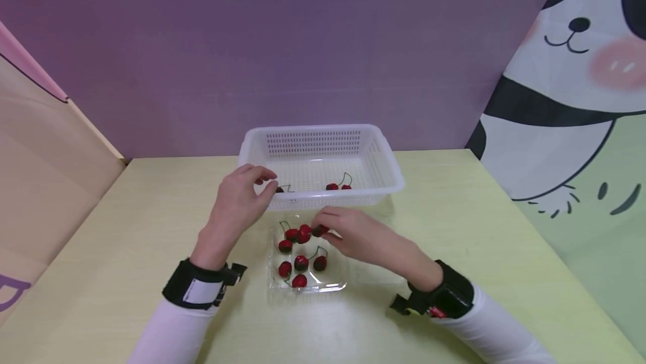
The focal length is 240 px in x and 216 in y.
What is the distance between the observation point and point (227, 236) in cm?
32.9

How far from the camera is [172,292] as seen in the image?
30.3 cm

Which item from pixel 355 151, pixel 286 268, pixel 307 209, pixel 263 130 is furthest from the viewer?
pixel 355 151

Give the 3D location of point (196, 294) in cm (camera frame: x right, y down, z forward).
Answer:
(-15.7, 15.4, 30.3)

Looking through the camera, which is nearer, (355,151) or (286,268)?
(286,268)

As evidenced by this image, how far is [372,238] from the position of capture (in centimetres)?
32.6

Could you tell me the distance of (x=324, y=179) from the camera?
63.4 cm

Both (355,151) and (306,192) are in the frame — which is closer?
(306,192)

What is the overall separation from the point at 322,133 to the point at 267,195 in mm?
324

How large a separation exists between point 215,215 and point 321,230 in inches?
6.43

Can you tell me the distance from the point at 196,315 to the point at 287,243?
0.646 ft

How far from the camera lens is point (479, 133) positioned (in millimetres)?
691

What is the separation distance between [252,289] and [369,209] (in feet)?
0.984

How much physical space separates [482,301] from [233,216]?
35.9 centimetres

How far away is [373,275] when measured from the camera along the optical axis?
1.388 ft

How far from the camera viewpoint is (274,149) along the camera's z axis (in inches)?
25.95

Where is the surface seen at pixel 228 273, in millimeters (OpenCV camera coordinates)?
(-133, 142, 343)

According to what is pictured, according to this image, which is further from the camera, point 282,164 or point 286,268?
point 282,164

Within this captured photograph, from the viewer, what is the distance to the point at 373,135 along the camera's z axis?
625 millimetres

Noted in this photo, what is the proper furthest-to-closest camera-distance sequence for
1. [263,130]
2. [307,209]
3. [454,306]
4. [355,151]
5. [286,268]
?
[355,151] → [263,130] → [307,209] → [286,268] → [454,306]

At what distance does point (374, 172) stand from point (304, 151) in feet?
0.669

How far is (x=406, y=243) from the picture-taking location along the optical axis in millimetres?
338

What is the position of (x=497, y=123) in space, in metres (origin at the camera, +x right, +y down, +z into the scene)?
(0.458, -0.172, 0.627)
